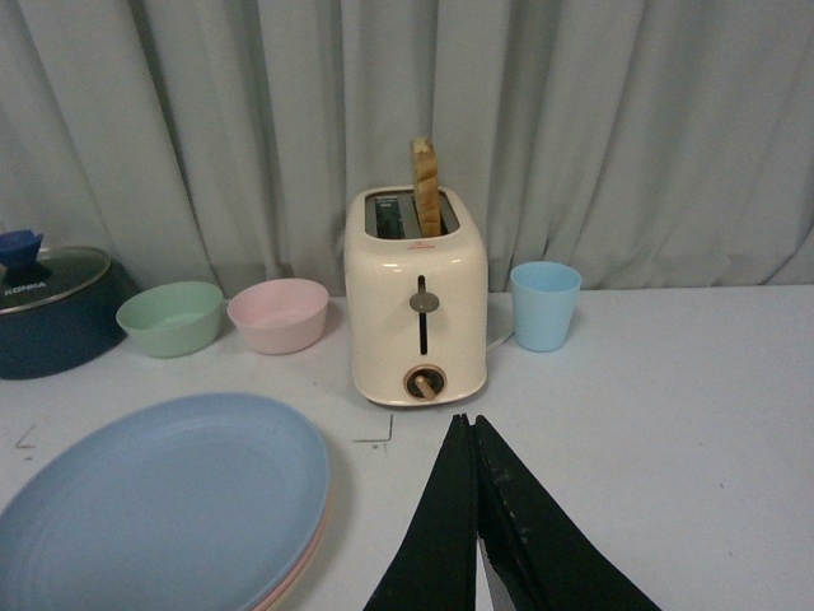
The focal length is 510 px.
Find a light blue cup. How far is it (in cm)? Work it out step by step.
Location: (538, 334)
Edge pixels: (545, 262), (545, 350)
Apparent span = 350 - 262 = 88 px
Actual span ~ 10.1 cm
Distance = focal length * actual span / apparent span = 510 * 10.1 / 88 = 58.5 cm
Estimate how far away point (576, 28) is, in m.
0.48
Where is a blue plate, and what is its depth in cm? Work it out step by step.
Location: (187, 505)
Edge pixels: (12, 502), (326, 502)
Apparent span = 326 - 12 = 314 px
Actual span ~ 22.7 cm
Distance = focal length * actual span / apparent span = 510 * 22.7 / 314 = 36.9 cm
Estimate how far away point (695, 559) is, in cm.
35.1
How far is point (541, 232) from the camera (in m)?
0.61
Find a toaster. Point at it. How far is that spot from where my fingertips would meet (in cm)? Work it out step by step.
Where the fingertips would meet: at (447, 425), depth ~ 10.0 cm
Toaster: at (416, 289), depth ~ 42.7 cm
Ahead = object depth - fingertip depth = 42.7 - 10.0 = 32.7 cm
Right of the fingertips ~ 0.0 cm
Down from the fingertips ~ -4.1 cm
Straight-line distance = sqrt(ahead**2 + right**2 + down**2) = sqrt(32.7**2 + 0.0**2 + (-4.1)**2) = 33.0 cm
